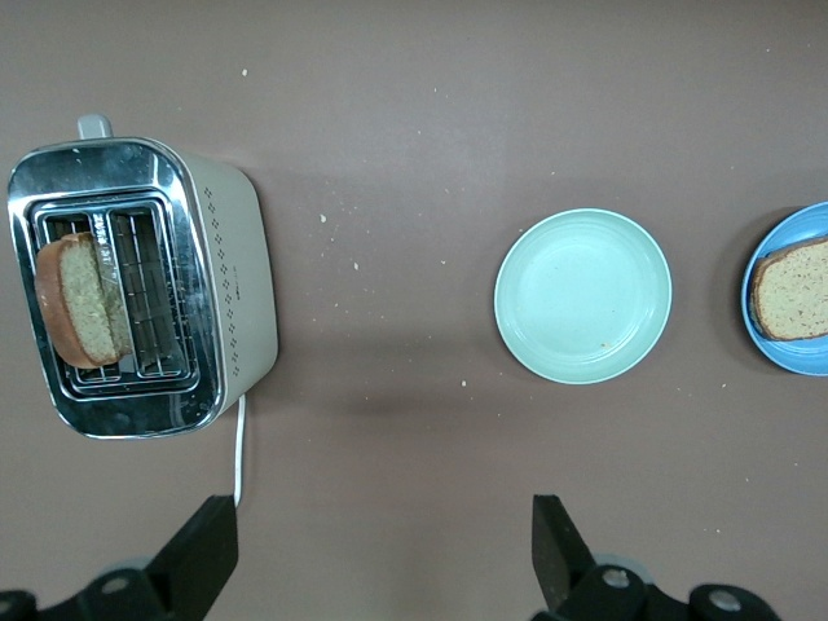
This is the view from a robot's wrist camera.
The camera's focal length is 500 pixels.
**Question:** If the end effector wanted to touch the slice at (84, 317), how should it shift along each of its own axes? Roughly is fine.
**Answer:** 0.24 m left, then 0.04 m up, then 0.22 m forward

**Question:** In gripper-forward terms, how far away is the toaster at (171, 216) from the tips? Roughly is fine.
**Answer:** 0.24 m

**Question:** left shift needed to align gripper with the toaster? Return a boolean.
**Answer:** true

**Question:** Up or down from the gripper's aim in the wrist cam: how far to the toaster? Roughly is fine.
**Answer:** 0.12 m up

